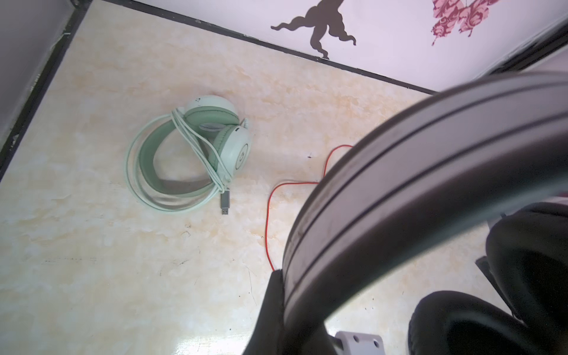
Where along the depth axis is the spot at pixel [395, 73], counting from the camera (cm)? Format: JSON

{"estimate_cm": 68.1}

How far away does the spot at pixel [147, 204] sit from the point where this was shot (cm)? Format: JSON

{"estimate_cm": 35.4}

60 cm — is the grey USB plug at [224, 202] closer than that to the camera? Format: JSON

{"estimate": true}

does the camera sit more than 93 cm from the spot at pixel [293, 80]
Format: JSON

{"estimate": false}

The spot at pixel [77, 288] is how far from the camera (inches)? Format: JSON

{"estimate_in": 12.1}

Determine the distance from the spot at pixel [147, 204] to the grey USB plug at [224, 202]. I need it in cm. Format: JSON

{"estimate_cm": 13.1}

